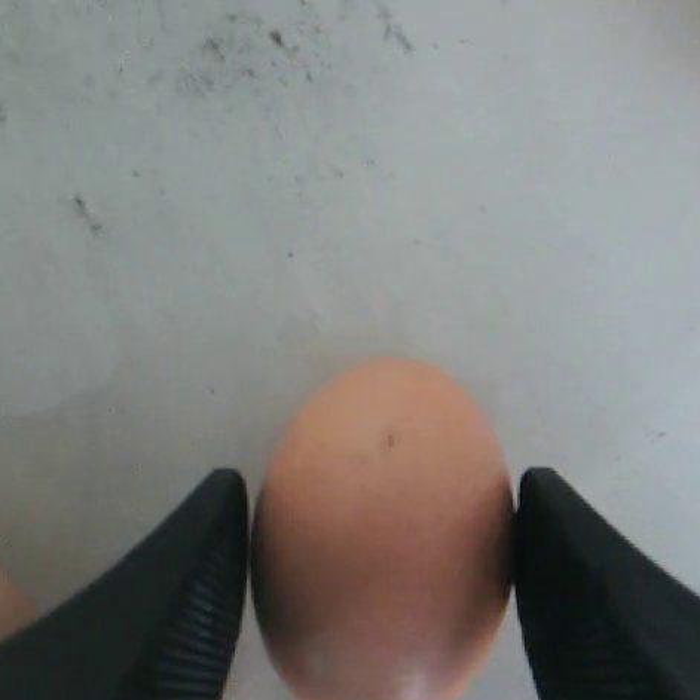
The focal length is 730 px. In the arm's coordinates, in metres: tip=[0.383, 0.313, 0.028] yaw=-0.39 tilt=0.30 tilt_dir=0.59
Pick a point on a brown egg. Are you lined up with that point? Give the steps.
Brown egg: at (379, 535)
Spot straight below the gripper: (386, 519)
Gap right in the image ~ -0.003 m
Gap up in the image ~ 0.003 m
Image right, in the arm's axes = (cos(yaw), sin(yaw)) = (cos(-0.39), sin(-0.39)) = (0.925, -0.380)
Image up, in the arm's axes = (-sin(yaw), cos(yaw)) = (0.380, 0.925)
Move = gap right * image right + gap up * image up = -0.003 * (0.925, -0.380) + 0.003 * (0.380, 0.925) = (-0.002, 0.004) m
Target = tip + move = (0.383, 0.313) + (-0.002, 0.004) = (0.381, 0.317) m
Distance to move = sqrt((-0.002)**2 + 0.004**2) = 0.004 m
Lined up (within 0.02 m)? 0.004 < 0.02, so yes
